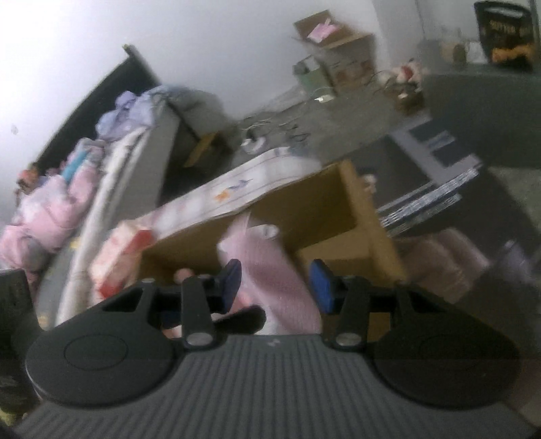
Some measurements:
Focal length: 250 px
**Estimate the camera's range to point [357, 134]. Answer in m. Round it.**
Around 1.19 metres.

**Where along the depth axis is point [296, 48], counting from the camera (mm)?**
Depth: 1503 millimetres.

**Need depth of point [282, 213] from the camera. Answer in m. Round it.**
That's 0.28 metres.

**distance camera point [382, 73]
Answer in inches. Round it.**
Maybe 46 inches.

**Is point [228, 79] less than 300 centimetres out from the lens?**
yes

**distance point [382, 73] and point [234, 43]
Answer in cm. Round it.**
97 centimetres

